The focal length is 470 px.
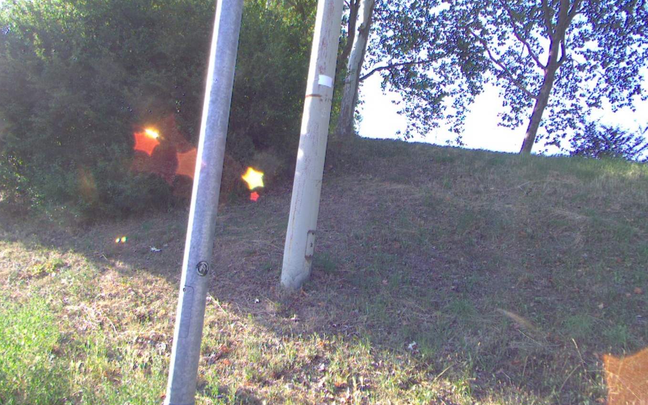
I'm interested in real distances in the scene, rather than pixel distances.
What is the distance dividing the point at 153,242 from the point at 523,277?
5.45 m

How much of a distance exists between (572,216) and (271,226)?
5067 mm

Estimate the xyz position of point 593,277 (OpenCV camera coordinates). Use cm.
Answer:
(344, 92, 596)

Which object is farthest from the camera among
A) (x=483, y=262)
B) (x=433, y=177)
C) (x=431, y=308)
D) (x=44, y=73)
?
(x=433, y=177)

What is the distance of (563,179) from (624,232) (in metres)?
2.88

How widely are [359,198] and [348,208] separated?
0.65m

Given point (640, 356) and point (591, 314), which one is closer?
point (640, 356)

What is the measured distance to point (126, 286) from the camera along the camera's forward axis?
5.94 metres

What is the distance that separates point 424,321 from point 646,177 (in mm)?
7301

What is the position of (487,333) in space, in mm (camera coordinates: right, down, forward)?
(1631, 1253, 4609)

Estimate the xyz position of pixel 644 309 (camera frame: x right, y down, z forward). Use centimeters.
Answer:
(351, 112, 508)

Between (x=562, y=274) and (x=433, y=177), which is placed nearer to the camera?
(x=562, y=274)

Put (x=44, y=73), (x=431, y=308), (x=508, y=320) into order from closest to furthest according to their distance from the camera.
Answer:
(x=508, y=320) < (x=431, y=308) < (x=44, y=73)

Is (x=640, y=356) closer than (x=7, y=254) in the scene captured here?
Yes

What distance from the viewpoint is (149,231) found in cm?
789

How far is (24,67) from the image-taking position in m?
8.36

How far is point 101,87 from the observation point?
28.5ft

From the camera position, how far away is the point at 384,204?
900 cm

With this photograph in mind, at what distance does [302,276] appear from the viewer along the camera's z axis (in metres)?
5.56

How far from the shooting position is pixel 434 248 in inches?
272

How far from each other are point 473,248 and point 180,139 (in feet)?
19.2

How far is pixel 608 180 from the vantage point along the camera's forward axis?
9.39 meters

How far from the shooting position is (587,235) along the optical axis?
7.25m
